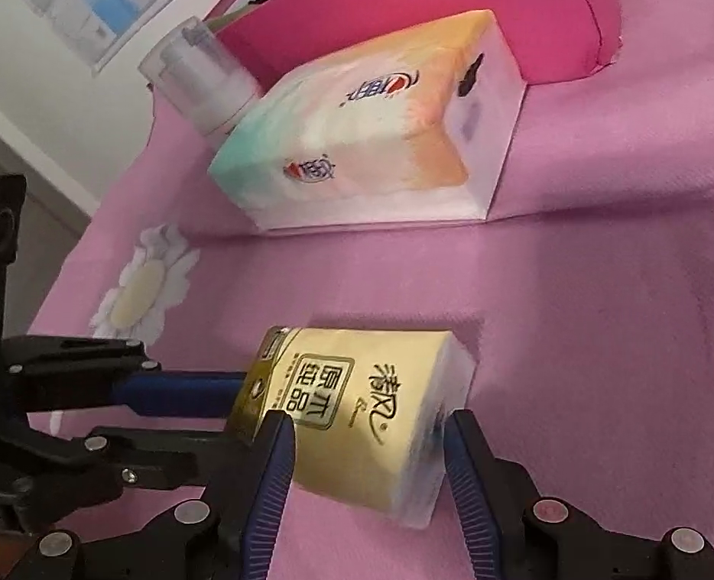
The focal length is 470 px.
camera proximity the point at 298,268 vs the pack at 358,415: The pack at 358,415.
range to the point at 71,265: 487 mm.
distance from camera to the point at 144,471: 117 mm.
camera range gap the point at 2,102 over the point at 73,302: 606 mm.
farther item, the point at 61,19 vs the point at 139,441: The point at 61,19.
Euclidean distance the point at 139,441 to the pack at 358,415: 65 mm.
